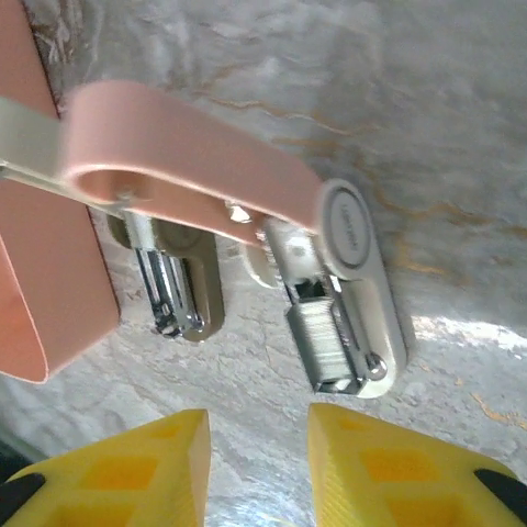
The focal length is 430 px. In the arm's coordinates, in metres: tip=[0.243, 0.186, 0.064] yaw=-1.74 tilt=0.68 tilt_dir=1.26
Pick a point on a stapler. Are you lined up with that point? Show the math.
Stapler: pixel (0, 136)
Going straight down, the gripper lands at: (338, 354)
Error right in the image ≈ -0.065 m
Error up in the image ≈ 0.061 m
Image right, in the arm's axes = (cos(yaw), sin(yaw)) = (cos(-1.74), sin(-1.74)) = (-0.168, -0.986)
Image up, in the arm's axes = (-sin(yaw), cos(yaw)) = (0.986, -0.168)
Move = error right · image right + error up · image up = -0.065 · (-0.168, -0.986) + 0.061 · (0.986, -0.168) = (0.071, 0.054) m
Target = tip + move = (0.243, 0.186) + (0.071, 0.054) = (0.314, 0.240) m
Distance to move = √(0.071² + 0.054²) = 0.089 m
Lined up (within 0.02 m)? 0.089 ≥ 0.02, so no
